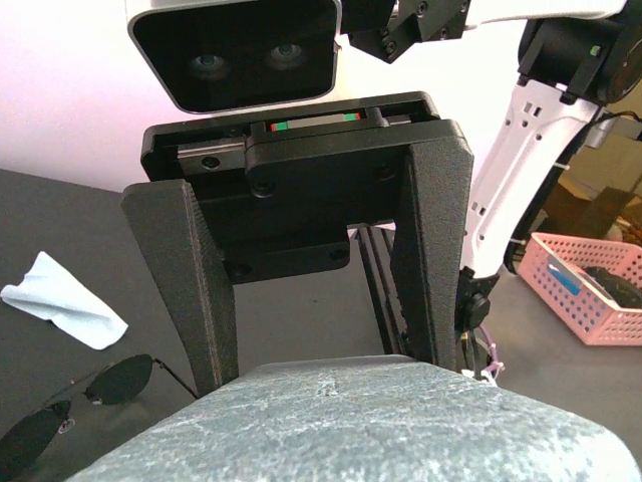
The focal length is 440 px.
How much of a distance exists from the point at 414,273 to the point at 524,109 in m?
0.327

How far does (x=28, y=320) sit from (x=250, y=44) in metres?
0.471

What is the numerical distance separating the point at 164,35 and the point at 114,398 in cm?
37.8

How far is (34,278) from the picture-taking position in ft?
1.613

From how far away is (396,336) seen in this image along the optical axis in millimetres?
568

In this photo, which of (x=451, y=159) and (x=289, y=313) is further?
(x=289, y=313)

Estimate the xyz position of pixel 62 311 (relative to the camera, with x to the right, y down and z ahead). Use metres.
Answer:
(-0.273, 0.075, 0.464)

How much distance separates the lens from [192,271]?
5.02 inches

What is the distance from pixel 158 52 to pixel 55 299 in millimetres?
465

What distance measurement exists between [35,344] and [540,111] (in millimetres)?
522

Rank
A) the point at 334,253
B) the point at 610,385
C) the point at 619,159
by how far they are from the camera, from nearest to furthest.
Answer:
the point at 334,253, the point at 610,385, the point at 619,159

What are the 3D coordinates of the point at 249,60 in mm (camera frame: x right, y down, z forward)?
(-16, -40, 96)

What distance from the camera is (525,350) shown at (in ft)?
2.032

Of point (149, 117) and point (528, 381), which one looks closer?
point (528, 381)

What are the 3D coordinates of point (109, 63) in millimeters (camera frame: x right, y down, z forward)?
(-306, -257, 637)

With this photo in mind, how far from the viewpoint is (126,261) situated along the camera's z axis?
1.841 ft

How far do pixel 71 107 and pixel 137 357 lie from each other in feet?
1.551

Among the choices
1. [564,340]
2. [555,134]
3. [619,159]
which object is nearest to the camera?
[555,134]

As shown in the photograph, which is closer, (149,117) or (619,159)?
(149,117)

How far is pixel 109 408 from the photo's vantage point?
15.30 inches

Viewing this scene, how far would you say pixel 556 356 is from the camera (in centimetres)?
62.6

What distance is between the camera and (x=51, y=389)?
0.390 metres

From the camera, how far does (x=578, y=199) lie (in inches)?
114.84
